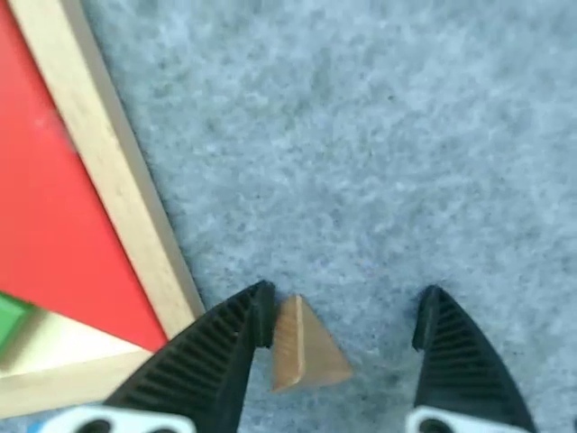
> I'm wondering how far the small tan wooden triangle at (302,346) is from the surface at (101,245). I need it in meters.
0.055
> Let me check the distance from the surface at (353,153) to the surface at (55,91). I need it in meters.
0.065
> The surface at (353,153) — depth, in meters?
0.097
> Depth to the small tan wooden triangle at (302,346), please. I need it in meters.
0.104
